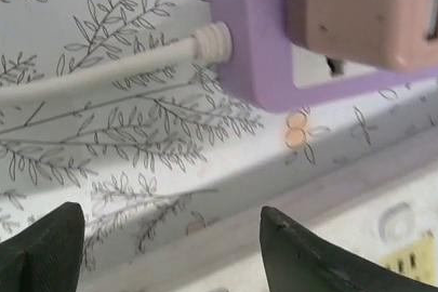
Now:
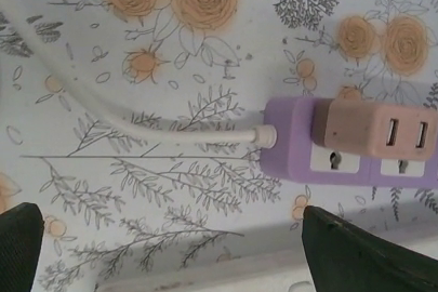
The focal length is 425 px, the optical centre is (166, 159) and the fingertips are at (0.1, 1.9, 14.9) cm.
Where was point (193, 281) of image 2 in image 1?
[145, 287]
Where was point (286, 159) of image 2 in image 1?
[251, 80]
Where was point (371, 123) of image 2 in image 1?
[390, 6]
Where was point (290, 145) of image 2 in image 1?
[253, 56]
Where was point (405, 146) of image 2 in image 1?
out of view
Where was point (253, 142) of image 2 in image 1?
[196, 58]
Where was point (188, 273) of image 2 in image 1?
[142, 267]
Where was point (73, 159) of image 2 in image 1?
out of view
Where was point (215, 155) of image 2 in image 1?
[144, 90]
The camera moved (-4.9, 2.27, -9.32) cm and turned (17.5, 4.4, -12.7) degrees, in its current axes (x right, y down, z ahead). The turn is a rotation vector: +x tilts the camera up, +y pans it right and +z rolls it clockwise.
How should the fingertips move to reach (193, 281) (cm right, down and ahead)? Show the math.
In image 1: (145, 287)
Lens distortion: small
Without the rotation = (145, 287) rotated by (-17.5, -4.4, 12.7) degrees = (58, 436)
Shift in y = 436 − 281 = 155 px
Pixels from centre = 436 − 159 = 277 px
Depth = (focal length × move down − pixels from centre × move ahead) / shift = (425 × 2.27 − 277 × (-9.32)) / 155 = (964.75 − (-2581.64)) / 155 = 3546.39 / 155 = 22.9 cm
Right of the camera = (x − centre x) × depth / focal length = (193 − 166) × 22.9 / 425 = 1.5 cm
Down from the camera = (y − centre y) × depth / focal length = (281 − 159) × 22.9 / 425 = 6.6 cm
From the fingertips = (right, down, depth) − fingertips = (1.5, 6.6, 22.9) − (0.1, 1.9, 14.9) = (1.4, 4.7, 8.0) cm
Would the fingertips close on that exact spot? no
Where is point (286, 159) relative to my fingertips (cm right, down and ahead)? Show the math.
In image 1: (251, 80)
Lens distortion: small
Without the rotation = (251, 80) rotated by (-17.5, -4.4, 12.7) degrees = (218, 227)
Shift in x = 218 − 286 = -68 px
Pixels from centre = 218 − 166 = 52 px
Depth = (focal length × move right − pixels from centre × move ahead) / shift = (425 × (-4.9) − 52 × (-9.32)) / (-68) = (-2082.5 − (-484.64)) / (-68) = -1597.86 / (-68) = 23.5 cm
Right of the camera = (x − centre x) × depth / focal length = (286 − 166) × 23.5 / 425 = 6.6 cm
Down from the camera = (y − centre y) × depth / focal length = (159 − 159) × 23.5 / 425 = 0.0 cm
From the fingertips = (right, down, depth) − fingertips = (6.6, 0.0, 23.5) − (0.1, 1.9, 14.9) = (6.5, -1.9, 8.6) cm
Would the fingertips close on that exact spot? no
